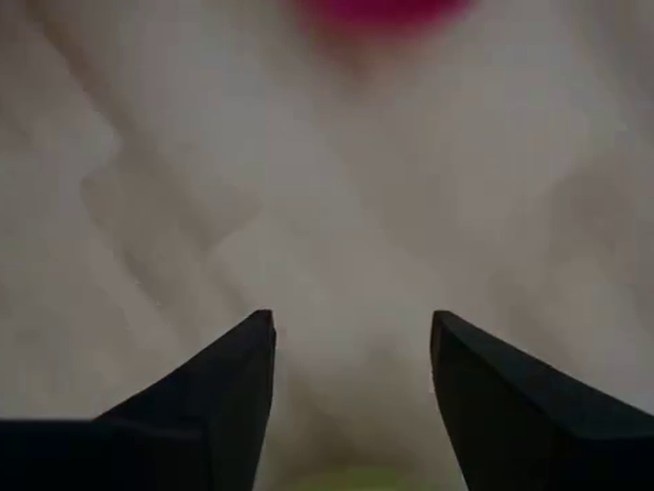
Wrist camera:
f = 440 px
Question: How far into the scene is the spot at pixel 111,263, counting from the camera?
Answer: about 274 millimetres

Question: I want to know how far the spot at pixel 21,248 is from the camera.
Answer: about 275 millimetres

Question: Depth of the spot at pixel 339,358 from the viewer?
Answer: about 274 millimetres

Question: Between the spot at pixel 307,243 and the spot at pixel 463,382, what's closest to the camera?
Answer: the spot at pixel 463,382

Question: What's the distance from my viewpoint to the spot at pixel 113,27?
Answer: about 249 millimetres

